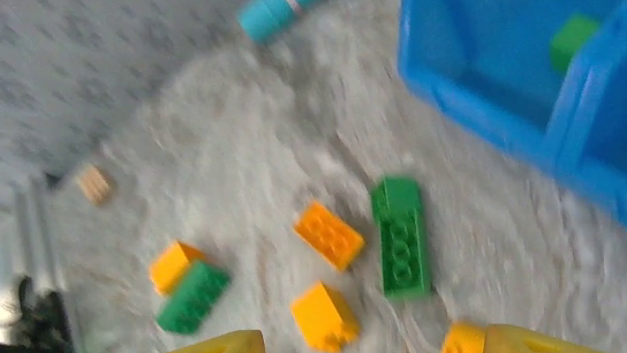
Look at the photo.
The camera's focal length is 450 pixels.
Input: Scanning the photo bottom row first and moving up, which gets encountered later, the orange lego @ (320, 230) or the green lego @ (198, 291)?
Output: The orange lego
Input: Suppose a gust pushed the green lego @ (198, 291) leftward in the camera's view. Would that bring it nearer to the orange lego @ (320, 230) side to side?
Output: No
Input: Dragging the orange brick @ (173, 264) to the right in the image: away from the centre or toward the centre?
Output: Toward the centre
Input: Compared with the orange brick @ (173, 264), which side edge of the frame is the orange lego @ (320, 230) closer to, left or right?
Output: Right
